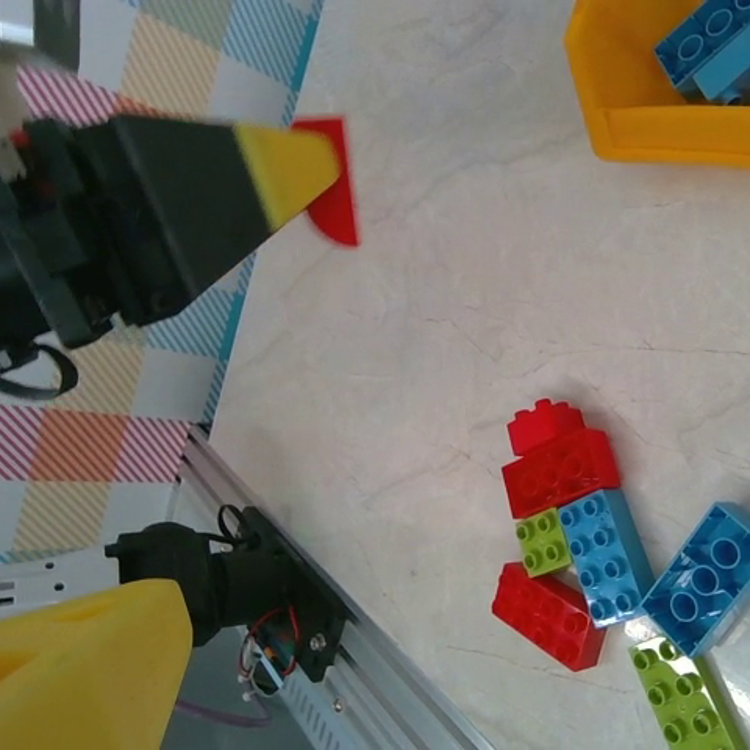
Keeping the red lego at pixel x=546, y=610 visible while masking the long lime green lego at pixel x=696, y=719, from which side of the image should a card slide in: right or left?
right
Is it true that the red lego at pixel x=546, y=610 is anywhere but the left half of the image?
yes
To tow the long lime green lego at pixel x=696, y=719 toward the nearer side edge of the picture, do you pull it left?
no
